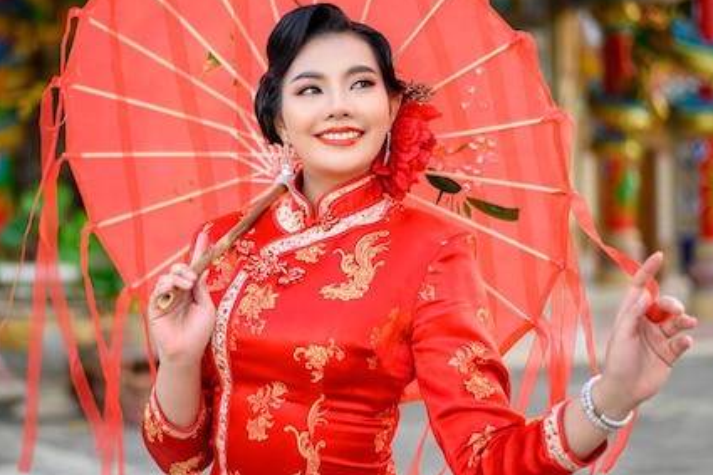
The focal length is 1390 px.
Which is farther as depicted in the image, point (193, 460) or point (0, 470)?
point (0, 470)

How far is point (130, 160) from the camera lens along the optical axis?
2.71 m

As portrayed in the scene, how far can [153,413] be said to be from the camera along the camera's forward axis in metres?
2.37

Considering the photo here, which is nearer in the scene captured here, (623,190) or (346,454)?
(346,454)

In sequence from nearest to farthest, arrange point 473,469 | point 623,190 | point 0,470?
point 473,469 → point 0,470 → point 623,190

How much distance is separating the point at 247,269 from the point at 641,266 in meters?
0.73

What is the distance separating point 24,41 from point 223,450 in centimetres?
1120

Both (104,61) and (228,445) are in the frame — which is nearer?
(228,445)

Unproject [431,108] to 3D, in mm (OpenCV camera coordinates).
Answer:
(128, -219, 2370)

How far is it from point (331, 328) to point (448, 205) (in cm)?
57

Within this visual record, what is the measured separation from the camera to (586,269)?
18.4 m

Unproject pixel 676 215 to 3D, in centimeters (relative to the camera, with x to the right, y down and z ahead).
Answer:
(436, -30, 1921)

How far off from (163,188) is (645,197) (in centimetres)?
1722

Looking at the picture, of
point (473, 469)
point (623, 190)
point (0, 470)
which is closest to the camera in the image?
point (473, 469)

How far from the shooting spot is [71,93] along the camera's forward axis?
2.65 metres

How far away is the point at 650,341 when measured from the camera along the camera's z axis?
6.00 ft

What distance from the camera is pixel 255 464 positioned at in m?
2.23

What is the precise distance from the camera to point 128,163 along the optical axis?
2.71 m

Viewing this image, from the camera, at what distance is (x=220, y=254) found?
232 cm

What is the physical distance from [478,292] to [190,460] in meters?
0.60

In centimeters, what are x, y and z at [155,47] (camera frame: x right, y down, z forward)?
(-39, -37, 271)

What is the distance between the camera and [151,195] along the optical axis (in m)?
2.72

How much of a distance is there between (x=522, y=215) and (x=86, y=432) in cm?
593
